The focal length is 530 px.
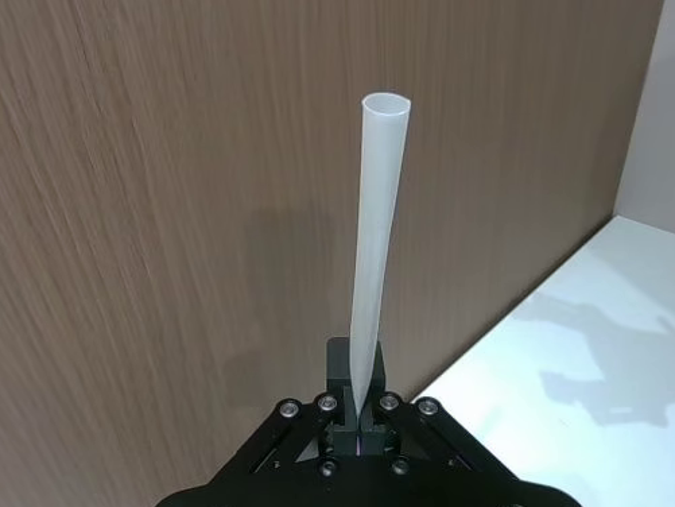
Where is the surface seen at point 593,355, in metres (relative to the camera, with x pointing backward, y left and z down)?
(-0.493, -0.237, 0.094)

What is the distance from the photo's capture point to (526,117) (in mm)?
422

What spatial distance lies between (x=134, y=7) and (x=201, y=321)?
14.2 cm

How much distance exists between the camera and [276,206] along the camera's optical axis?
266 millimetres

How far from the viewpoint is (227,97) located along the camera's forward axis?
0.222 meters

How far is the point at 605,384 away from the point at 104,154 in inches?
17.47

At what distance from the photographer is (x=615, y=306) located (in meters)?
0.552

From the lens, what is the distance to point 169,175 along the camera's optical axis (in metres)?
0.217

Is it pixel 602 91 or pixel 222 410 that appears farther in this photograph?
pixel 602 91

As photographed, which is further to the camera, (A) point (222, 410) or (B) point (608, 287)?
(B) point (608, 287)

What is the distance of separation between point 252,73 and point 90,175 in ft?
0.263

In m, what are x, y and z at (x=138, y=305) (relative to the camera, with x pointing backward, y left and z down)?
(-0.229, 0.086, 0.022)

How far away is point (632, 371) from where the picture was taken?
0.476 meters

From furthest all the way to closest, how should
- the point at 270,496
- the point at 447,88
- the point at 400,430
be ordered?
1. the point at 447,88
2. the point at 400,430
3. the point at 270,496

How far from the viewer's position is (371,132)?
0.108 meters

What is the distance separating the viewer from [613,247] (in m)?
0.643

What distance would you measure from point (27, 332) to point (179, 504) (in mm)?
109

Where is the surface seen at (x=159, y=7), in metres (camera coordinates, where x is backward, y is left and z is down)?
(-0.188, 0.064, -0.089)

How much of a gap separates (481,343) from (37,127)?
42.9cm

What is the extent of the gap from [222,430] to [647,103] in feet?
1.932

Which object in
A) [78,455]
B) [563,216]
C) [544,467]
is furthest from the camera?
[563,216]

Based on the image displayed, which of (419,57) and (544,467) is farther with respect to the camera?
(544,467)

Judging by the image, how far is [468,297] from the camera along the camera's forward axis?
46.9 centimetres
